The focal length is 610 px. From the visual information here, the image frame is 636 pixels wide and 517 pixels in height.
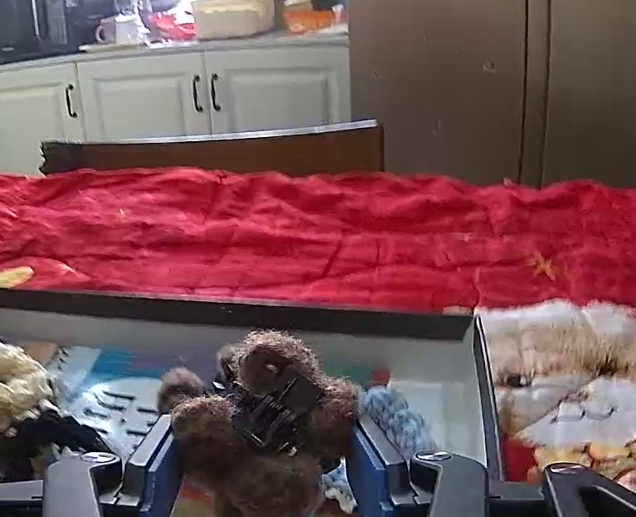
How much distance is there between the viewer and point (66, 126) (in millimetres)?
1888

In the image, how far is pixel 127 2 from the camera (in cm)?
197.0

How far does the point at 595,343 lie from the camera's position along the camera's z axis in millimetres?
319

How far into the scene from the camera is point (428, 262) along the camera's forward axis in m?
0.427

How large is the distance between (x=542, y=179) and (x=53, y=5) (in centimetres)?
155.5

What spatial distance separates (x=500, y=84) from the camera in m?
1.272

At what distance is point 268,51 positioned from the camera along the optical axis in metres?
1.690

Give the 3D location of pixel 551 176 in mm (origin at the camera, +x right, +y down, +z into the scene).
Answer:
(535, -190, 1324)

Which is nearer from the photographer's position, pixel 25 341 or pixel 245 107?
pixel 25 341

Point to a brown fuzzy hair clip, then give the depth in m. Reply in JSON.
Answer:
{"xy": [271, 421], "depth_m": 0.132}

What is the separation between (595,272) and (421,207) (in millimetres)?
159

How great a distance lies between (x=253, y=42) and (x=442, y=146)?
68.3 centimetres

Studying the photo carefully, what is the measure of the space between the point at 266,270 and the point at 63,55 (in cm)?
172.5

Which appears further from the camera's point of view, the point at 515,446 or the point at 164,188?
the point at 164,188

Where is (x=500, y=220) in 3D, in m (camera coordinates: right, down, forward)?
(0.147, -0.031, 0.480)

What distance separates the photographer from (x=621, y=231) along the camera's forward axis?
1.519 ft

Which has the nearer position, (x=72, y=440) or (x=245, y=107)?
(x=72, y=440)

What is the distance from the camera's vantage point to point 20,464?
0.728 ft
